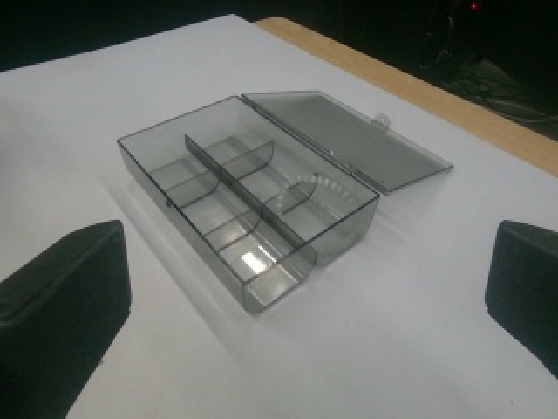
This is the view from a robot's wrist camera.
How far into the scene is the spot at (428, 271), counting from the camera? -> Approximately 285 millimetres.
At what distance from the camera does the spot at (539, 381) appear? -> Approximately 231 millimetres.
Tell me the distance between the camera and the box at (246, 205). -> Approximately 314 millimetres.
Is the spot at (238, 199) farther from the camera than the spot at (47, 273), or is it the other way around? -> The spot at (238, 199).
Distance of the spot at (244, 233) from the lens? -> Approximately 299 millimetres.
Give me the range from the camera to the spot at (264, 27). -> Approximately 663 millimetres.
